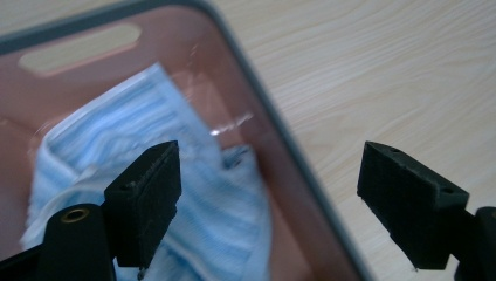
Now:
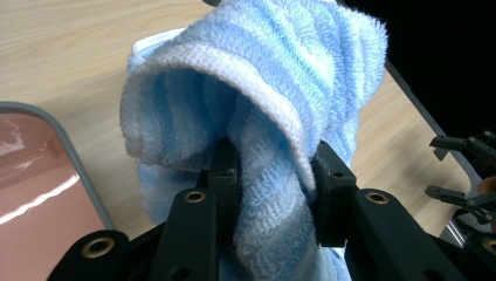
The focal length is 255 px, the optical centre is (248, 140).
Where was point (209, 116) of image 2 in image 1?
out of view
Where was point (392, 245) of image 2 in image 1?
on the gripper
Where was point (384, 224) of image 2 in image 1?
on the gripper
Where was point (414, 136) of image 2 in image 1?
out of view
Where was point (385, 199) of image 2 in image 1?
on the gripper
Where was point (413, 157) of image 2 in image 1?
out of view
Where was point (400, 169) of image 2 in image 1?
out of view
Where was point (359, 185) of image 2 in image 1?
out of view
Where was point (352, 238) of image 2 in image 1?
on the gripper
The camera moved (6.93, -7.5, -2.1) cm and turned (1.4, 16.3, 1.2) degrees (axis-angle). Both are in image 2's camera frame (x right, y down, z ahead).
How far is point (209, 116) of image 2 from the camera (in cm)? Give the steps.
In image 1: out of view, so can't triangulate
Estimated depth ≈ 9.7 cm
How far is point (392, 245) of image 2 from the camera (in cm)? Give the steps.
In image 1: it moves with the camera, so can't triangulate
Estimated depth ≈ 5.4 cm
